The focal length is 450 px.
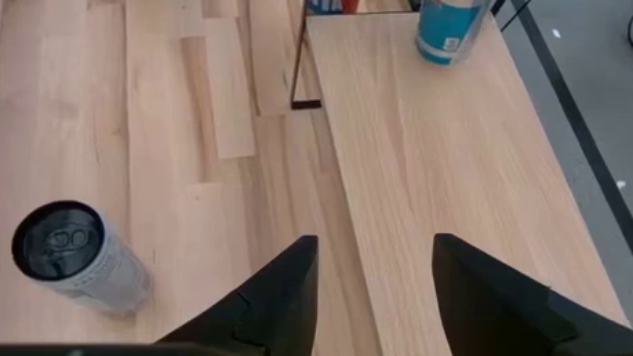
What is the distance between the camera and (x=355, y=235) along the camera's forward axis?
33.5 cm

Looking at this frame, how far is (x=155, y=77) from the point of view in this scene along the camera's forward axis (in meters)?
0.539

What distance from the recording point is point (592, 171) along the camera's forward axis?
1.594 metres

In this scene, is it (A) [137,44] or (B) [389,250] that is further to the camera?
(A) [137,44]

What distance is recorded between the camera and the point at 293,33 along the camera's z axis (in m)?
0.595

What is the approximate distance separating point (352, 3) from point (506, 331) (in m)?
0.499

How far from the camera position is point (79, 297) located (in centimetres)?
32.1

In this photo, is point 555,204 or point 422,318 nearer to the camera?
point 422,318

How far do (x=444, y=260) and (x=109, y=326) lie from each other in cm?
41.0

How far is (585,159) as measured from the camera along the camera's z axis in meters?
1.611

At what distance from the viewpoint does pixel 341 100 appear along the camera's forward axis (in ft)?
1.254

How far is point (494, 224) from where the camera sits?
1.154 ft

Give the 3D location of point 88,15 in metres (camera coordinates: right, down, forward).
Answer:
(-0.280, -0.200, 0.563)

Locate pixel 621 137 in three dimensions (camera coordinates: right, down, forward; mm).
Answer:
(1189, -159, 1676)

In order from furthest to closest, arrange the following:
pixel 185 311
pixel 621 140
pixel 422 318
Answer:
1. pixel 621 140
2. pixel 185 311
3. pixel 422 318

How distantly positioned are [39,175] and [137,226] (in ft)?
0.379

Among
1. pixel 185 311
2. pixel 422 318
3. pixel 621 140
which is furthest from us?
pixel 621 140

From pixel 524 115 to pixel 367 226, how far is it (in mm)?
190

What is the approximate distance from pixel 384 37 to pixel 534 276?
245 millimetres

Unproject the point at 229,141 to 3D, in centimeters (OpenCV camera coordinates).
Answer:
(-9.8, -4.2, 51.7)

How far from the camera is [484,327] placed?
0.077 metres

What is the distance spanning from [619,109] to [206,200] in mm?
1860
